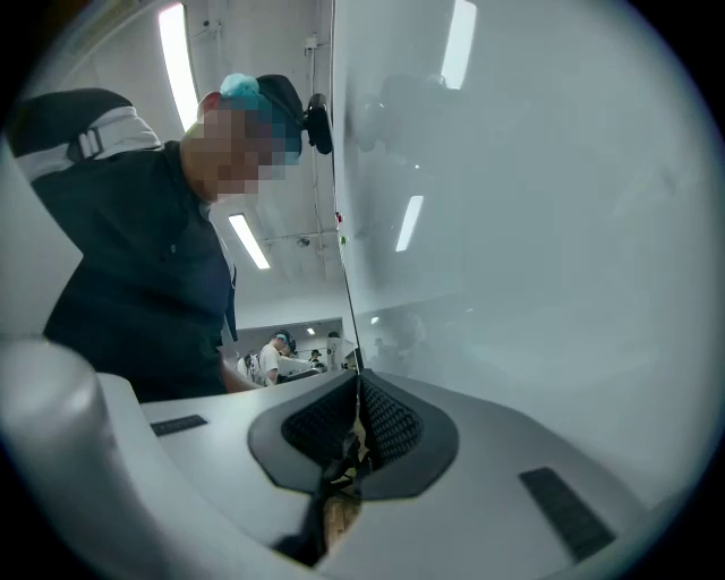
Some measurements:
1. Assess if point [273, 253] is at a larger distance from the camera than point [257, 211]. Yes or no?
Yes.
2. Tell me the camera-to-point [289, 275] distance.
12.0 feet.
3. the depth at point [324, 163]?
5.3 feet.
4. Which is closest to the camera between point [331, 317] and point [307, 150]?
Point [307, 150].
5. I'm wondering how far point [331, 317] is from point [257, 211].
8.6 feet.
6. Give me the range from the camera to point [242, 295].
11.8 feet.
